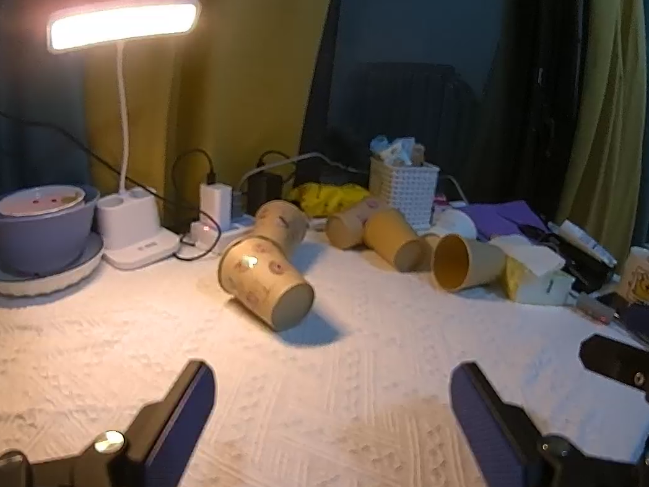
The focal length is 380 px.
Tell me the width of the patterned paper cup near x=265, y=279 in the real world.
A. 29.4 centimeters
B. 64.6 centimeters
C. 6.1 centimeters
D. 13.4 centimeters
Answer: C
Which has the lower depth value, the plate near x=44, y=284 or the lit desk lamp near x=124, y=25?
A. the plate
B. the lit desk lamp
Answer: B
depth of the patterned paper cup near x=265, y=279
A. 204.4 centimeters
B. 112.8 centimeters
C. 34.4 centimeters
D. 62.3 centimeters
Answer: C
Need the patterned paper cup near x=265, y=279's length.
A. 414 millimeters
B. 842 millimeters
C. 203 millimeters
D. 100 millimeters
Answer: D
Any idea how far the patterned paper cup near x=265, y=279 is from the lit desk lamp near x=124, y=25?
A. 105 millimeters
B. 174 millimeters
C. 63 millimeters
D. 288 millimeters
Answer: D
